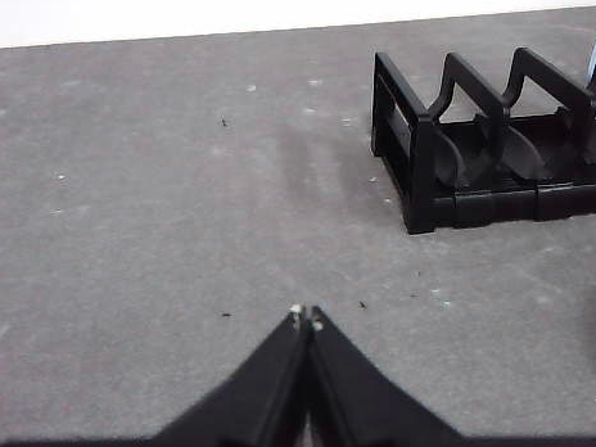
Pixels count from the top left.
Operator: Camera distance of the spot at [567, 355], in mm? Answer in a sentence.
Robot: Relative to the camera, the spot at [567, 355] sits at a depth of 274 mm.
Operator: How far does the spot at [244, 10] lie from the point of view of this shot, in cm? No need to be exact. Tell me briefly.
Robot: The spot at [244, 10] is at a depth of 73 cm.
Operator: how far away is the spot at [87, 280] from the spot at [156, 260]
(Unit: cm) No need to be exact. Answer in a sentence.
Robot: In the real scene, the spot at [156, 260] and the spot at [87, 280] are separated by 4 cm, point to point.
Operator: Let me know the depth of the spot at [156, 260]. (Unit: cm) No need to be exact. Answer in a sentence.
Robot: Along the camera's viewing axis, the spot at [156, 260] is 35 cm out.
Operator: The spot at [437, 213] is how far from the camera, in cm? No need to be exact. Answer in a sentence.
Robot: The z-distance from the camera to the spot at [437, 213] is 36 cm.
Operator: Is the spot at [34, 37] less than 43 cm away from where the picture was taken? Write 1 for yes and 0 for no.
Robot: 0
